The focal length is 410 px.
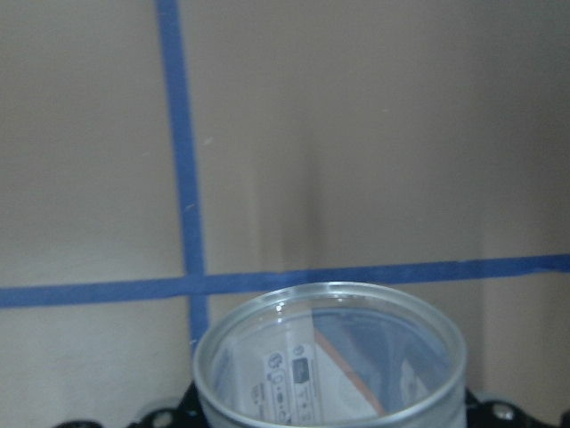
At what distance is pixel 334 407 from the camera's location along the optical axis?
149 millimetres

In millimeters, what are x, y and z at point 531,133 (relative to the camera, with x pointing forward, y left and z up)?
(201, -119, 40)

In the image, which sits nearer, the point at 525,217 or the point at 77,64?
the point at 77,64

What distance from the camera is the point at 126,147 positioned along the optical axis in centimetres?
18.8

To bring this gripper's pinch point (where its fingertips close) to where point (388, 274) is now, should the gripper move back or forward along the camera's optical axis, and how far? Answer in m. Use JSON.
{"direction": "forward", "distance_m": 0.042}

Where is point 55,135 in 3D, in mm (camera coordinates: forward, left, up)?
(185, 103, 36)

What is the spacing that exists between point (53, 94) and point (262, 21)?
0.098 metres

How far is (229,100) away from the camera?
0.620 feet

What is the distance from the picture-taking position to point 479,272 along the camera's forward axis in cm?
20.6

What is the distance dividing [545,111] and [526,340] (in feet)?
0.378

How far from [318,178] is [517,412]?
12.2cm

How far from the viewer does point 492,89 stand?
198mm

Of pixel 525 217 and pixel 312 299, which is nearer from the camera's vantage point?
pixel 312 299

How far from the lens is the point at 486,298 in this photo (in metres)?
0.207

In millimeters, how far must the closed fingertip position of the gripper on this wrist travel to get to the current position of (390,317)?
38

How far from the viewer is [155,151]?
0.619 ft

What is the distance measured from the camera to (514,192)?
0.203 m

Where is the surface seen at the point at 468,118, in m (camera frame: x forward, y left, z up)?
(0.198, -0.088, 0.047)

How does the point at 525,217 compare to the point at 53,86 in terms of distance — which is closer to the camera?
the point at 53,86

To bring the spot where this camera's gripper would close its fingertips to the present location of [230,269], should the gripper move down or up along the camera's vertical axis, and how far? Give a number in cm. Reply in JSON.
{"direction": "up", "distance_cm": 3.2}

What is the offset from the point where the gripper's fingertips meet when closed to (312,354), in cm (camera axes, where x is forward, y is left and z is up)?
(0.3, 0.2, 0.3)

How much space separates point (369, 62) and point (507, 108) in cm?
7.1

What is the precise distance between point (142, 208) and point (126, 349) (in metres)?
0.068

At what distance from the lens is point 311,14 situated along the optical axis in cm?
18.8

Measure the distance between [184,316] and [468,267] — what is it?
0.463 ft
